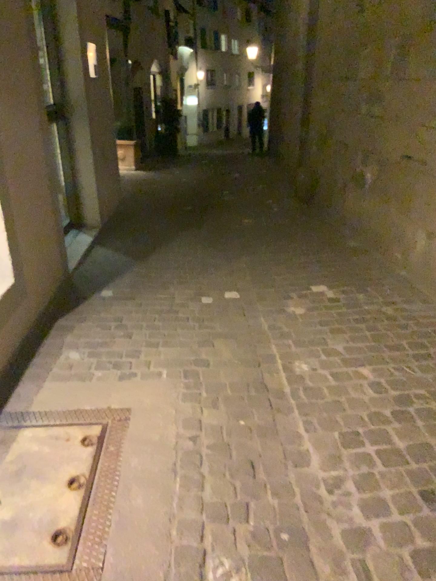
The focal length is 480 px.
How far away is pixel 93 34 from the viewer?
4.52m

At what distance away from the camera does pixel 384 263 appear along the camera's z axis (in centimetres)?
381

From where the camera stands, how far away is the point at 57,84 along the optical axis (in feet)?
10.7

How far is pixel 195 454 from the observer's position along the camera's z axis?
1.88m

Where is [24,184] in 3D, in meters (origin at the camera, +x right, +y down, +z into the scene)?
(-1.04, -0.54, 2.62)

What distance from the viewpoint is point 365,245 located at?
13.9 feet

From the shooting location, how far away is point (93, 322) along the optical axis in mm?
2906

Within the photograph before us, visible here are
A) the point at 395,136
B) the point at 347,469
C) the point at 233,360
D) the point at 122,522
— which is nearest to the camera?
the point at 122,522

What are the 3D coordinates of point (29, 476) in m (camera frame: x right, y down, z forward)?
(-0.68, 0.70, 1.76)

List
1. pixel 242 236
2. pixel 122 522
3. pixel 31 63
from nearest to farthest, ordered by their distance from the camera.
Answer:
pixel 122 522, pixel 31 63, pixel 242 236

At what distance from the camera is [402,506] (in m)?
1.64

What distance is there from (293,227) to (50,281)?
2.75m

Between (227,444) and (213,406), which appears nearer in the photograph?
(227,444)

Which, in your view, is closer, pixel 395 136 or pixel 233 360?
pixel 233 360

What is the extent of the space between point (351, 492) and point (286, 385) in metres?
0.68

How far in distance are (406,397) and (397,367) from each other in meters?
0.25

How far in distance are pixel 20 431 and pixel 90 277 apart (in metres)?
1.73

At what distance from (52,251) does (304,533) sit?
2.22m

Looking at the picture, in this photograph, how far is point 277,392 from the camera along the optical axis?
2277mm

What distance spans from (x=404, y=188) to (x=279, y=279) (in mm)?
1163

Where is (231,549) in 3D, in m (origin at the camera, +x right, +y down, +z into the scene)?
(0.05, 0.82, 1.50)

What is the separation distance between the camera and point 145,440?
6.36 feet
